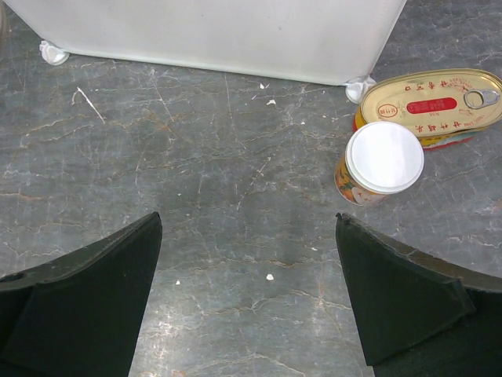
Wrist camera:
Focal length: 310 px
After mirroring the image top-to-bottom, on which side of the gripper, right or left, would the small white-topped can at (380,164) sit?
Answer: right
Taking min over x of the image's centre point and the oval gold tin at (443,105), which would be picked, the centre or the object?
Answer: the centre
